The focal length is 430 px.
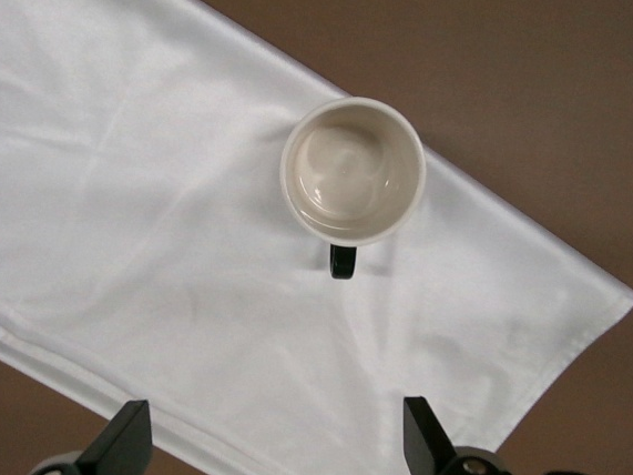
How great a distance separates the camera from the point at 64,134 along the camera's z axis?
35.2 cm

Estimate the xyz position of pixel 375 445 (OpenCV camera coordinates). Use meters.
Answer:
(0.055, 0.196, 0.399)

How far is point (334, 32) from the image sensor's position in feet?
1.133

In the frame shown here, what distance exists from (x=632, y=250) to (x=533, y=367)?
0.434ft

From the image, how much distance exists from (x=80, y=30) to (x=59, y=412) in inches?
13.28

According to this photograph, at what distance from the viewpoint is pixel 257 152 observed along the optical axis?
357 millimetres

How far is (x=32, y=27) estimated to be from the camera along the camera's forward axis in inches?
13.30

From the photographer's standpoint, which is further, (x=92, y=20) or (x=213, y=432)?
(x=213, y=432)

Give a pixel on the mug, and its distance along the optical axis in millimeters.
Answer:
(353, 172), 360 millimeters

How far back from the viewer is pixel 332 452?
39.9 cm

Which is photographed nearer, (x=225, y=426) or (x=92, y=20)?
(x=92, y=20)

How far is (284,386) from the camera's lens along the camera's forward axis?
0.388m

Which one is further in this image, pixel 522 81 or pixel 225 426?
pixel 225 426

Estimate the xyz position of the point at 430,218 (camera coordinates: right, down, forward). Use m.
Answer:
(0.097, -0.016, 0.366)

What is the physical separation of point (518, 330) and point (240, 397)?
0.258 m

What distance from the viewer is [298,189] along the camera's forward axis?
36.1 centimetres

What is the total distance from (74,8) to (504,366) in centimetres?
47.1

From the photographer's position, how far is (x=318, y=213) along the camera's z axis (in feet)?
1.188
